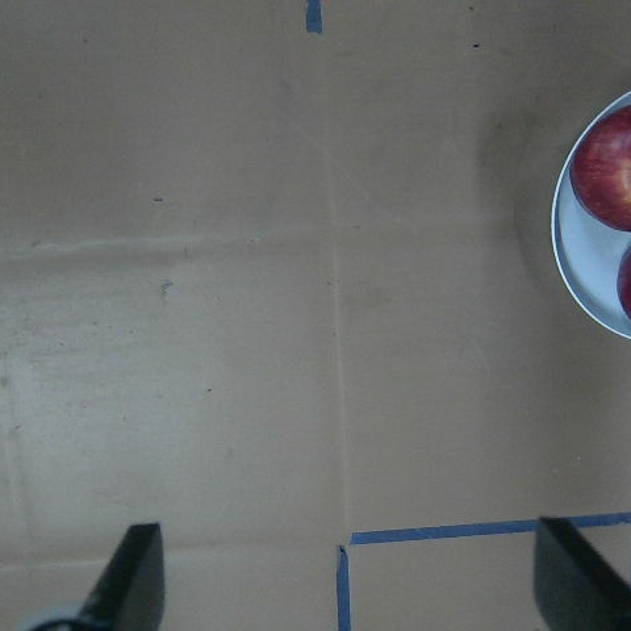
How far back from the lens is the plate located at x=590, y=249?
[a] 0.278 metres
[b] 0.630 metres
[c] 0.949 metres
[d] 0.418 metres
d
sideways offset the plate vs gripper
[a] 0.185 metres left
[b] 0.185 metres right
b
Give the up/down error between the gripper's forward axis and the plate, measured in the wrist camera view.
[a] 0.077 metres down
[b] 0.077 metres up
b
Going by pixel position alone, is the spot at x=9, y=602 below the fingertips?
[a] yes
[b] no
a
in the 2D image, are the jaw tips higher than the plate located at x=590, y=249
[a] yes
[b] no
b
